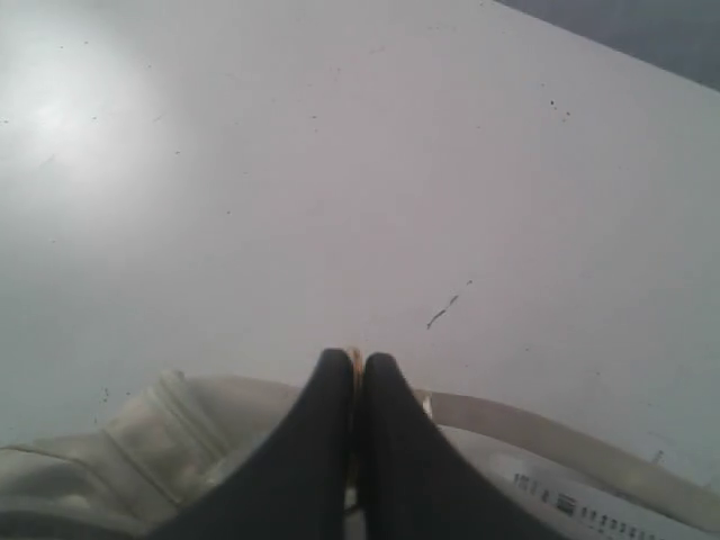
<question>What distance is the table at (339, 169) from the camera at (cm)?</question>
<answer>42.4 centimetres</answer>
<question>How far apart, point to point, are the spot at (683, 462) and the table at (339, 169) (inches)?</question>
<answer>11.1 inches</answer>
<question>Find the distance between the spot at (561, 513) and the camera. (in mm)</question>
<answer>262 millimetres</answer>
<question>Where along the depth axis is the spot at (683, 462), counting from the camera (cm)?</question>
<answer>27.1 centimetres</answer>
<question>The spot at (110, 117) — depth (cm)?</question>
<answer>52.4 centimetres</answer>
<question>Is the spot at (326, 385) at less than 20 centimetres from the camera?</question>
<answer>yes</answer>
